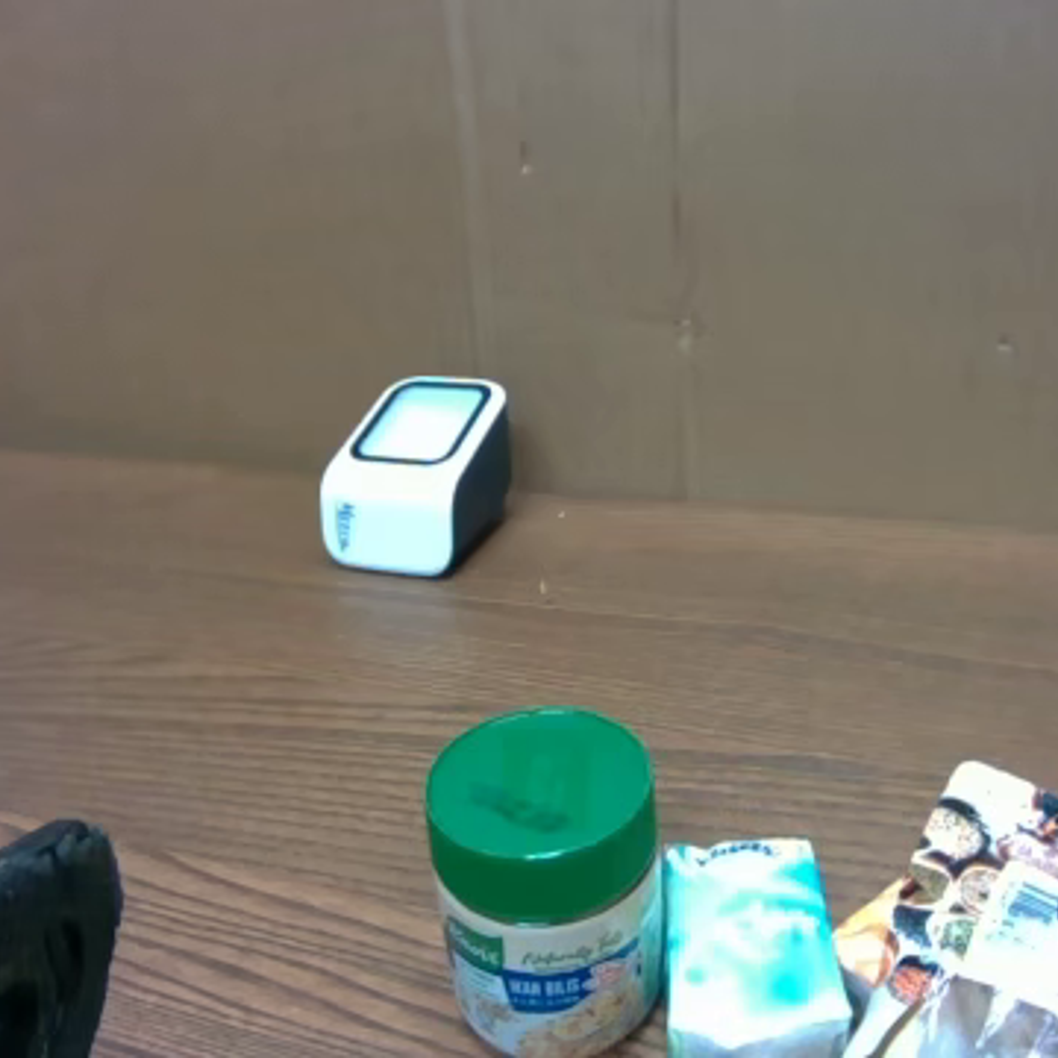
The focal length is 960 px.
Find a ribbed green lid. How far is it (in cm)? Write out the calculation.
Pixel: (539, 794)
Edge pixels: (431, 827), (653, 807)
Apparent size = √((653 - 431)² + (827 - 807)²) = 223 px
Real size ≈ 6.0 cm
Depth = focal length × real size / apparent size = 960 × 6.0 / 223 = 25.8 cm
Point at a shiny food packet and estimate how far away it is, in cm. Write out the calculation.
Pixel: (753, 980)
Edge pixels: (669, 950), (834, 947)
Apparent size = √((834 - 669)² + (950 - 947)²) = 165 px
Real size ≈ 4.8 cm
Depth = focal length × real size / apparent size = 960 × 4.8 / 165 = 27.9 cm
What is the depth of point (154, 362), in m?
0.787
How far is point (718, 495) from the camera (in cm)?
66.1
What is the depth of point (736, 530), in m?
0.616
